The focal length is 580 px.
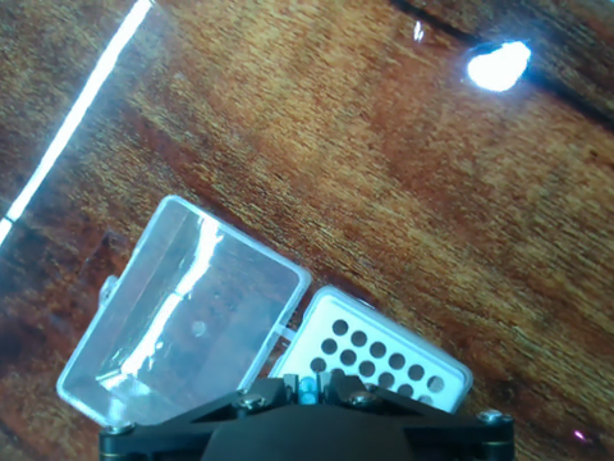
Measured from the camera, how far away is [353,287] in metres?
0.334

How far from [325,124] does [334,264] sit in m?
0.081

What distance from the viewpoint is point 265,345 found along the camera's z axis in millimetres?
336

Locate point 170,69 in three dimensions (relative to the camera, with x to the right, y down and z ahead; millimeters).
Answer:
(-79, -93, 338)

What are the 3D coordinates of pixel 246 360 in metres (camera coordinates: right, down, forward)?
(-0.035, 0.075, 0.336)

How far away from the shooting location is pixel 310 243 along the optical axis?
33.5 centimetres

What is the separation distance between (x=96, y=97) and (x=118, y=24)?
0.145 ft

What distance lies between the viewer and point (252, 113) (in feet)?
1.102

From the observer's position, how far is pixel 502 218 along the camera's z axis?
1.078 ft

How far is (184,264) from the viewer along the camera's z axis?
33.8 centimetres

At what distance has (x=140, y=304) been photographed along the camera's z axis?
1.114 ft

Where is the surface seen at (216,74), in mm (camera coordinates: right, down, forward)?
(-52, -90, 336)

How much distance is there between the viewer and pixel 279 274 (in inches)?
13.19

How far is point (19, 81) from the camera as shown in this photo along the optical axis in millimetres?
342

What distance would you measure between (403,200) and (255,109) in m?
0.101

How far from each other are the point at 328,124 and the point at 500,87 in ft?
0.330

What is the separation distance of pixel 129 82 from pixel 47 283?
127 mm

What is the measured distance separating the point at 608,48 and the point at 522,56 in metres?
0.048
